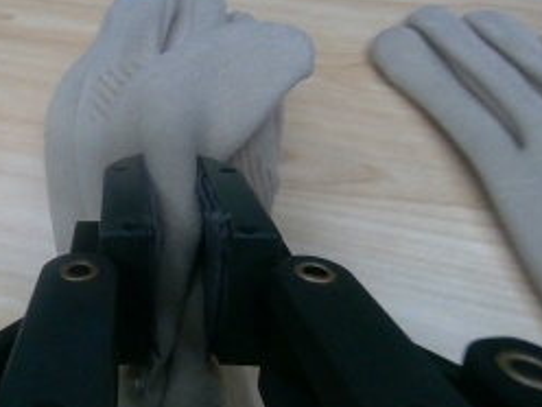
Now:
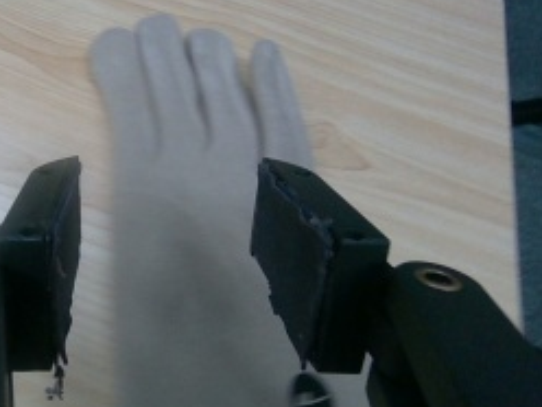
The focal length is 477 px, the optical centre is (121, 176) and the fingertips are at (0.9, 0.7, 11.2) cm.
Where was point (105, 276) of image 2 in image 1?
[506, 270]
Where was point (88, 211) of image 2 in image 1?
[451, 209]
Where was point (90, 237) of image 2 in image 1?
[465, 234]
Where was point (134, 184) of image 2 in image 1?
[510, 177]
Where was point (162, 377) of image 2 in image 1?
out of view
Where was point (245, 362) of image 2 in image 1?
out of view
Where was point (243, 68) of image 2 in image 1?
out of view
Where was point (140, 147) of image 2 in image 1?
[494, 139]
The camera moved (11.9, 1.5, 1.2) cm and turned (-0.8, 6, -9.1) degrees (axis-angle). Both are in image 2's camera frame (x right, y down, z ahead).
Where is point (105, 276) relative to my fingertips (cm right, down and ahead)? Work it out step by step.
In image 1: (506, 270)
Lens distortion: small
Corrected for the turn = (506, 270) rotated by (0.8, -6, 9.1) degrees = (412, 308)
Shift in x = 412 - 105 = 307 px
Pixels from centre = 412 - 121 = 291 px
Depth = (focal length × move right - pixels from centre × move ahead) / shift = (477 × 11.9 - 291 × 1.2) / 307 = (5676.3 - 349.2) / 307 = 5327.1 / 307 = 17.4 cm
Right of the camera = (x - centre x) × depth / focal length = (105 - 121) × 17.4 / 477 = -0.6 cm
Down from the camera = (y - centre y) × depth / focal length = (276 - 176) × 17.4 / 477 = 3.6 cm
From the fingertips = (right, down, depth) - fingertips = (-0.6, 3.6, 17.4) - (0.9, 0.7, 11.2) = (-1.5, 2.9, 6.2) cm
Would the fingertips close on that exact spot? no
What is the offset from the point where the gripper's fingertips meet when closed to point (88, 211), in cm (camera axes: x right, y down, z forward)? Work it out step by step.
In image 1: (451, 209)
Lens distortion: small
Corrected for the turn = (451, 209) rotated by (0.8, -6, 9.1) degrees = (374, 245)
Shift in x = 374 - 88 = 286 px
Pixels from centre = 374 - 121 = 253 px
Depth = (focal length × move right - pixels from centre × move ahead) / shift = (477 × 11.9 - 253 × 1.2) / 286 = (5676.3 - 303.6) / 286 = 5372.7 / 286 = 18.8 cm
Right of the camera = (x - centre x) × depth / focal length = (88 - 121) × 18.8 / 477 = -1.3 cm
Down from the camera = (y - centre y) × depth / focal length = (211 - 176) × 18.8 / 477 = 1.4 cm
From the fingertips = (right, down, depth) - fingertips = (-1.3, 1.4, 18.8) - (0.9, 0.7, 11.2) = (-2.2, 0.7, 7.6) cm
Would the fingertips close on that exact spot? no
